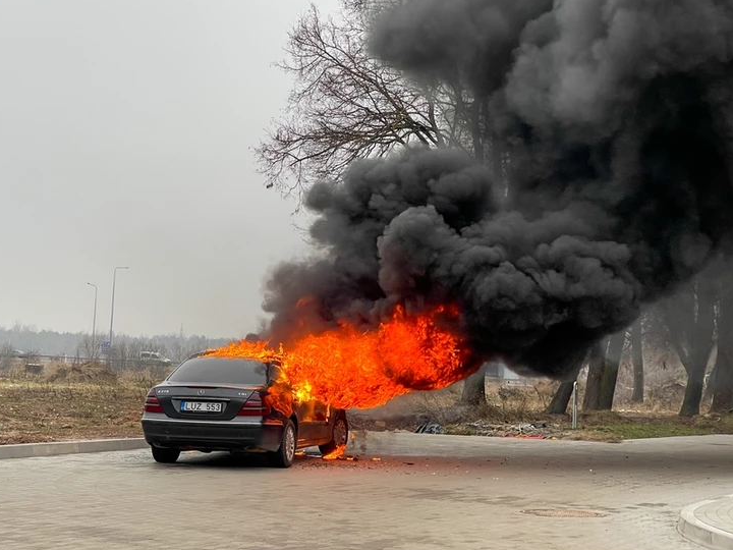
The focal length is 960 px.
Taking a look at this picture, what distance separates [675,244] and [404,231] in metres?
4.86

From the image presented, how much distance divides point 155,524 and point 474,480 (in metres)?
6.14

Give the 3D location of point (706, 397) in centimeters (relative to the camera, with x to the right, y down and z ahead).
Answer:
(1809, 654, 5180)

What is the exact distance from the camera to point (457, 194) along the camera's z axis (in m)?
16.4

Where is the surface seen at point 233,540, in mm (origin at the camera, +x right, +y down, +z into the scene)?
(-1079, 2154, 7810)

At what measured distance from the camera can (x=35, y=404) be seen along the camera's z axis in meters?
24.0

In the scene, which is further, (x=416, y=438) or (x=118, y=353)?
(x=118, y=353)

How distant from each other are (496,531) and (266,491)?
11.0 ft

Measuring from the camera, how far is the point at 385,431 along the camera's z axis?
81.0 feet

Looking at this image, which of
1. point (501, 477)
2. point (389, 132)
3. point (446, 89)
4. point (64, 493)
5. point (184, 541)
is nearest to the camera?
point (184, 541)

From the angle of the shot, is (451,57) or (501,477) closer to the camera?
(501,477)

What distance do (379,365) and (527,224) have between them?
3.39 m

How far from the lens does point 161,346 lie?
61.0 meters

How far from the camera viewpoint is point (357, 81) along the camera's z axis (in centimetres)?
2775

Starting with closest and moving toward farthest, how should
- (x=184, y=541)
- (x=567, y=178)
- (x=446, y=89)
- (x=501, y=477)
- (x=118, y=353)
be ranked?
(x=184, y=541), (x=501, y=477), (x=567, y=178), (x=446, y=89), (x=118, y=353)

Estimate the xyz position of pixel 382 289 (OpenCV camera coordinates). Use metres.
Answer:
(0.26, 0.25, 16.09)

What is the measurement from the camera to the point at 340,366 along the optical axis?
15.7 meters

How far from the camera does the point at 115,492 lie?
10.7 meters

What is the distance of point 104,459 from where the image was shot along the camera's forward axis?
1462cm

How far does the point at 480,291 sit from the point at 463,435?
9424 mm

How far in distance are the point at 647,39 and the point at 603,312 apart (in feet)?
14.6

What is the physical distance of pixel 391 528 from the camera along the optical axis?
8.80m

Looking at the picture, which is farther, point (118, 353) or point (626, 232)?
point (118, 353)
